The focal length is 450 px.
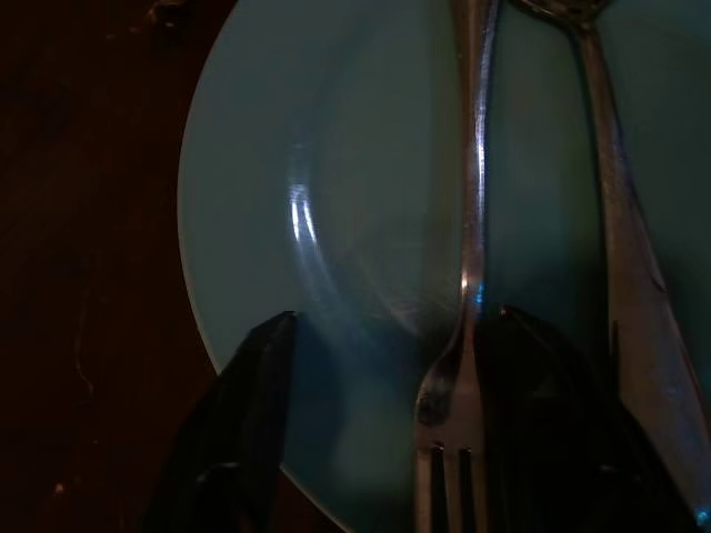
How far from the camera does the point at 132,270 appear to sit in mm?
139

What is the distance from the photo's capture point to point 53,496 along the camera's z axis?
129 mm

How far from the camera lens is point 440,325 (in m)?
0.104

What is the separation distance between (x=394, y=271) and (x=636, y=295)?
52mm

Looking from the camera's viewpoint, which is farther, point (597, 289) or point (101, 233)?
point (101, 233)

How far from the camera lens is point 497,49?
117 millimetres

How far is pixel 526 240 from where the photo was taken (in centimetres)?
10.5

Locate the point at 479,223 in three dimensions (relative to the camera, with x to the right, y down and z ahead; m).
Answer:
(0.026, -0.010, 0.105)

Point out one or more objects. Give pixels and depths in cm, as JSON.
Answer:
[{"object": "fork", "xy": [471, 222], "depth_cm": 10.5}]

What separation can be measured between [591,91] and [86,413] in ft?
0.527

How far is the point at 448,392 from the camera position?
9.6 cm

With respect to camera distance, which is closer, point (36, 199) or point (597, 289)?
point (597, 289)

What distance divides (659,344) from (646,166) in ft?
0.140

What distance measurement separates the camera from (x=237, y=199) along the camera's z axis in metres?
0.119

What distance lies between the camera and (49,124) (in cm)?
16.0

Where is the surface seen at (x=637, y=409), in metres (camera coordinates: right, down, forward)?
(0.053, 0.027, 0.090)

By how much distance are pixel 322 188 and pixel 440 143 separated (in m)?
0.033
